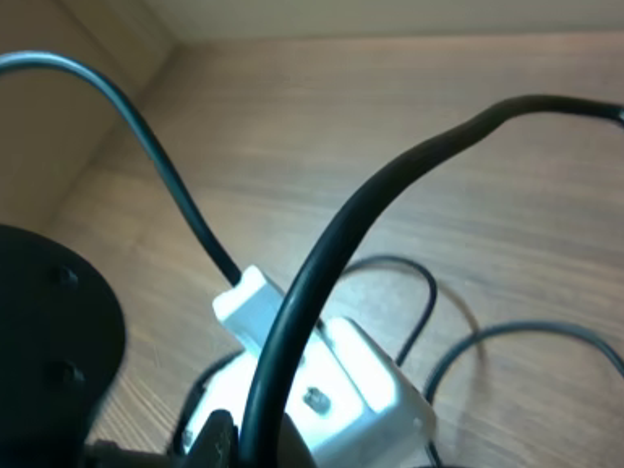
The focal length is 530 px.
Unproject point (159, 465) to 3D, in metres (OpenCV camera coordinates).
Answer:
(-0.052, 0.079, 0.172)

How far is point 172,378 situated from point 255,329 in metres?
0.403

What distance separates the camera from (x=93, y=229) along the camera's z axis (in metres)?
0.753

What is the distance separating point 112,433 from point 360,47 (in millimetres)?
542

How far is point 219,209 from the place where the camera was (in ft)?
2.099

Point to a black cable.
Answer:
(388, 182)

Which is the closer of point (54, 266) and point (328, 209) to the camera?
point (54, 266)

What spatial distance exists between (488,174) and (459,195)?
0.031m

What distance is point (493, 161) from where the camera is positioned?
496 millimetres

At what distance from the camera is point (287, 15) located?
0.731m

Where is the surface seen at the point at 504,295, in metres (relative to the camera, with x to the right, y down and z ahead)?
(0.148, 0.048, 0.426)

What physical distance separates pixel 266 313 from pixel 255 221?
0.435m

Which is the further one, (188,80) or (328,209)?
(188,80)

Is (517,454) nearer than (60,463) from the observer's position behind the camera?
No

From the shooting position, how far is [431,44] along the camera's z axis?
0.617 meters

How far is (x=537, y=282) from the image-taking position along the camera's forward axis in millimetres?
420

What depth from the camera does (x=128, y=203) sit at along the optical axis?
2.438 ft

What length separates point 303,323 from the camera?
0.277 ft
